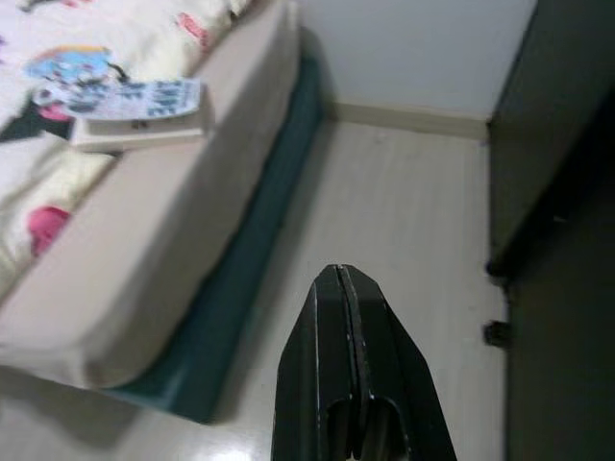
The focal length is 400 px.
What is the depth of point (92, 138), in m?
0.607
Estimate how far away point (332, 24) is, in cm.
97.0
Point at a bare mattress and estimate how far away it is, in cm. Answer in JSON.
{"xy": [94, 311], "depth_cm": 49.2}
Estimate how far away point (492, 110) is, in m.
1.032
